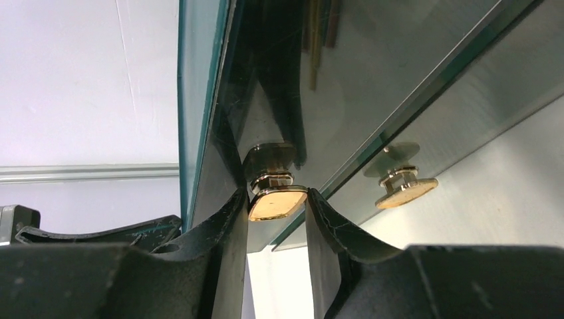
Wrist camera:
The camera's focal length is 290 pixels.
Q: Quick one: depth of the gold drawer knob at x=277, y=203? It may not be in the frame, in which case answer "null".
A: about 14.8 centimetres
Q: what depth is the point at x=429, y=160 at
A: about 17.9 centimetres
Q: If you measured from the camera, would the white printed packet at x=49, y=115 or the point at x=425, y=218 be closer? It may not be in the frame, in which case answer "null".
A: null
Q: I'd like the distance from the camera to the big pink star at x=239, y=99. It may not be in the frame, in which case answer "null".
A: null
